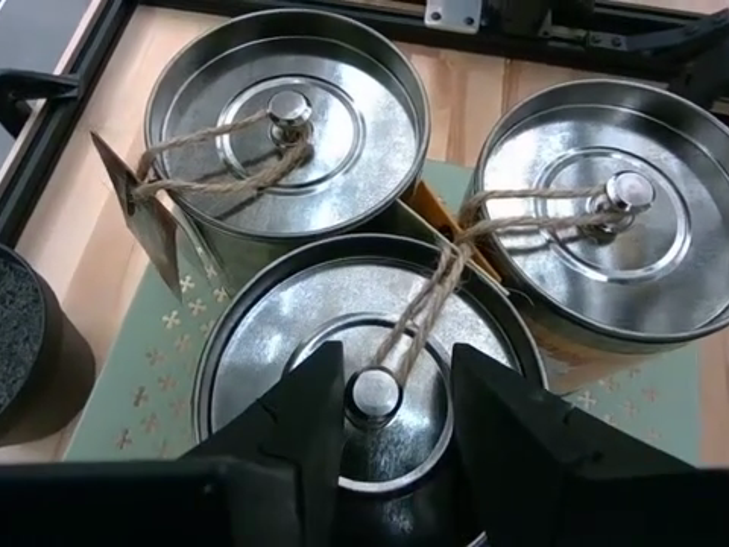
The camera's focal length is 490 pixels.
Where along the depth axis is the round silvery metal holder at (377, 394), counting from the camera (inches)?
Around 3.9 inches.
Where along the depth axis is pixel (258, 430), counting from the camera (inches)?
Around 2.6 inches.
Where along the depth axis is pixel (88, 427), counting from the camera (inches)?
Around 6.9 inches.
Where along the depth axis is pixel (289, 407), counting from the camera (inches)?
Around 2.9 inches.
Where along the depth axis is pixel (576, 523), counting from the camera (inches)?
Around 2.3 inches.
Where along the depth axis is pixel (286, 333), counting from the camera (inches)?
Around 4.5 inches.
